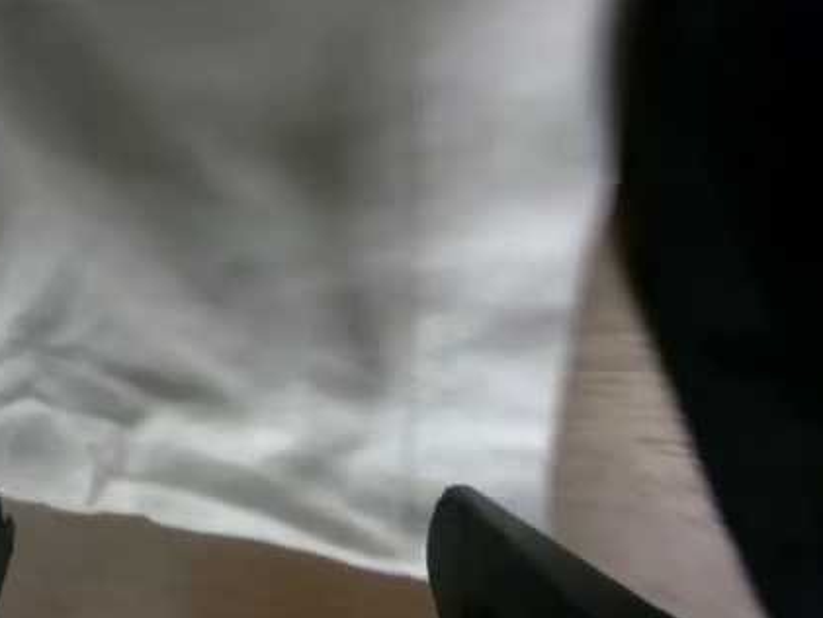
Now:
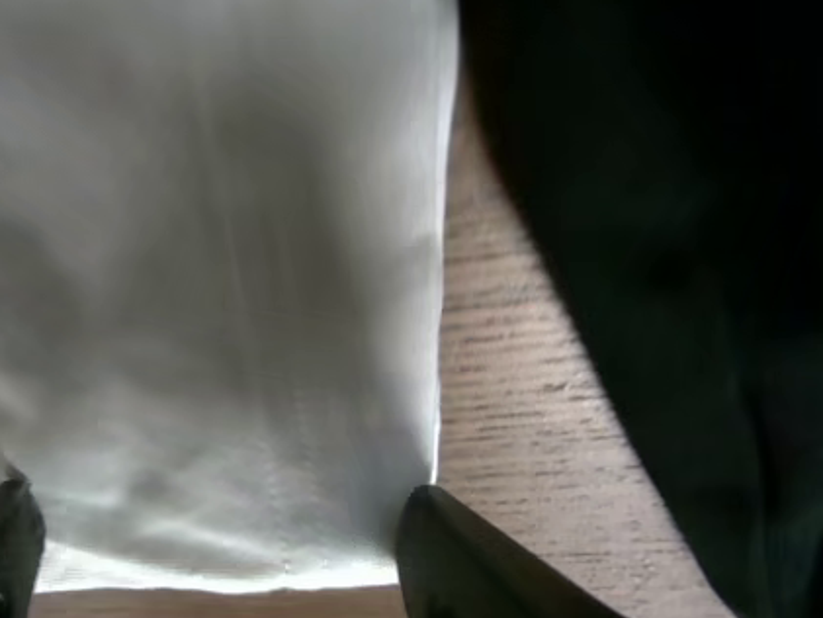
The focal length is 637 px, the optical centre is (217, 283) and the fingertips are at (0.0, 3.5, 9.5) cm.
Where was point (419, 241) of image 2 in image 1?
[551, 309]
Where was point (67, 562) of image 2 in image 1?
[230, 518]
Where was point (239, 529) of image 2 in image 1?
[375, 514]
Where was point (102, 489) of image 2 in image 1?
[274, 464]
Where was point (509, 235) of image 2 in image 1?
[628, 317]
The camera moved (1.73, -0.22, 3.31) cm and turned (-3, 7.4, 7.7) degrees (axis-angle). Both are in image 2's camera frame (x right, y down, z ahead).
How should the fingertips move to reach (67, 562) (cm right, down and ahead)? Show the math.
Match in image 1: (230, 518)
Lens distortion: small
Without the rotation = (230, 518) rotated by (3, -7.4, -7.7) degrees = (177, 483)
Disparity in x = 177 - 67 = 110 px
Pixels from centre = 177 - 217 = -40 px
Depth = (focal length · move right - pixels from centre · move ahead) / disparity = (637 · 1.73 - (-40) · 3.31) / 110 = (1102.01 - (-132.4)) / 110 = 1234.41 / 110 = 11.2 cm
Right of the camera = (x - centre x) · depth / focal length = (67 - 217) · 11.2 / 637 = -2.6 cm
Down from the camera = (y - centre y) · depth / focal length = (562 - 283) · 11.2 / 637 = 4.9 cm
Offset = (right, down, depth) - fingertips = (-2.6, 4.9, 11.2) - (0.0, 3.5, 9.5) = (-2.6, 1.4, 1.7) cm
Between the fingers? no
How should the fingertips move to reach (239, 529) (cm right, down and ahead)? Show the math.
Match in image 1: (375, 514)
Lens distortion: small
Without the rotation = (375, 514) rotated by (3, -7.4, -7.7) degrees = (314, 455)
Disparity in x = 314 - 239 = 75 px
Pixels from centre = 314 - 217 = 97 px
Depth = (focal length · move right - pixels from centre · move ahead) / disparity = (637 · 1.73 - 97 · 3.31) / 75 = (1102.01 - 321.07) / 75 = 780.94 / 75 = 10.4 cm
Right of the camera = (x - centre x) · depth / focal length = (239 - 217) · 10.4 / 637 = 0.4 cm
Down from the camera = (y - centre y) · depth / focal length = (529 - 283) · 10.4 / 637 = 4.0 cm
Offset = (right, down, depth) - fingertips = (0.4, 4.0, 10.4) - (0.0, 3.5, 9.5) = (0.4, 0.5, 0.9) cm
Between the fingers? maybe
